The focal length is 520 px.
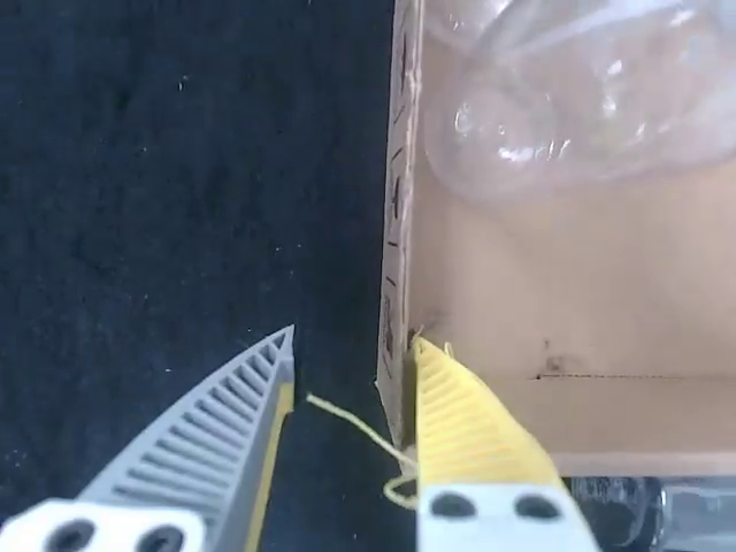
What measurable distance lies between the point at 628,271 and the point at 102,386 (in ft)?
0.55

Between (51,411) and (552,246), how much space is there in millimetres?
162

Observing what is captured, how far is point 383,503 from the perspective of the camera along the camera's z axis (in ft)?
0.54

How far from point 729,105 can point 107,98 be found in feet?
0.61

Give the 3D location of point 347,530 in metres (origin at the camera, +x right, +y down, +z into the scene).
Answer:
(-0.002, 0.083, 0.166)

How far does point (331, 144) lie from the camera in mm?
156

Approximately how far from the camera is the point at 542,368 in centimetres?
17.1

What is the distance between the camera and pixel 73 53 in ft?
0.49

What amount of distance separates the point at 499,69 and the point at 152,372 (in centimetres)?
14.0

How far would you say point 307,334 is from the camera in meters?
0.16

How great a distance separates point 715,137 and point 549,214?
55mm

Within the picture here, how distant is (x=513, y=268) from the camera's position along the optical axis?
6.54 inches

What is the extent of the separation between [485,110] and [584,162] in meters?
0.04

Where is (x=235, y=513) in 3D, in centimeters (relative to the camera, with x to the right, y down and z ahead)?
(-1.9, 3.9, 8.3)

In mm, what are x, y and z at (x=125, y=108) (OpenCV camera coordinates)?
(-66, -46, 152)

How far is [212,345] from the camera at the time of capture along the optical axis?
0.16 metres

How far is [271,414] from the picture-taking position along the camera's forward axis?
10.9 centimetres

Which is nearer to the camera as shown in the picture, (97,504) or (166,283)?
(97,504)

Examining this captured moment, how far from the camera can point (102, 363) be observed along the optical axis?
15.7 cm

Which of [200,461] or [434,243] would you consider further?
[434,243]
